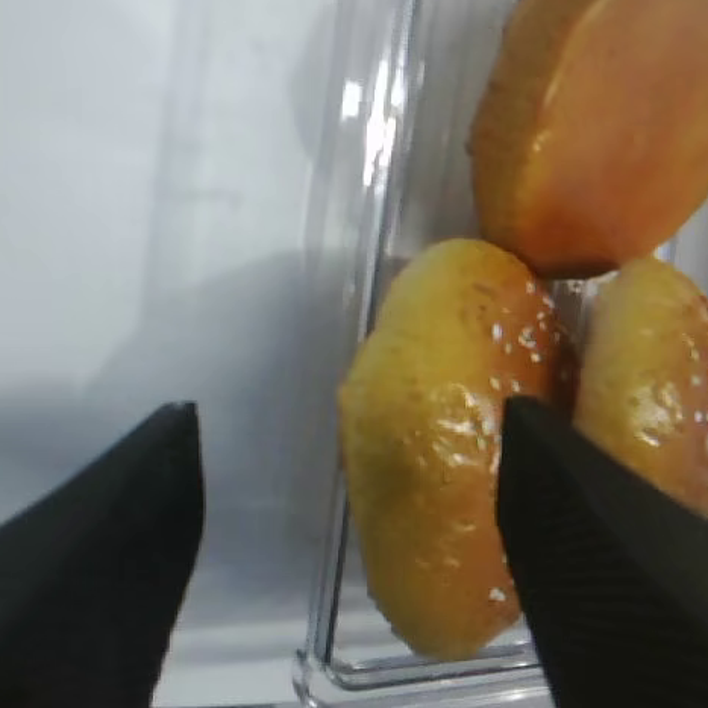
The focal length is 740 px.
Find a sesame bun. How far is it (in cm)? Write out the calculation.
Position in the image: (469, 335)
Endpoints: (397, 634), (492, 246)
Size in the image = sqrt((492 - 397)^2 + (634 - 246)^2) = 399 px
Physical size ≈ 8.4 cm
Distance from the camera = focal length * physical size / size in the image = 740 * 8.4 / 399 = 15.6 cm
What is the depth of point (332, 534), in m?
0.207
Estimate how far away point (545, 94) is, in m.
0.157
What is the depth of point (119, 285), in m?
0.180
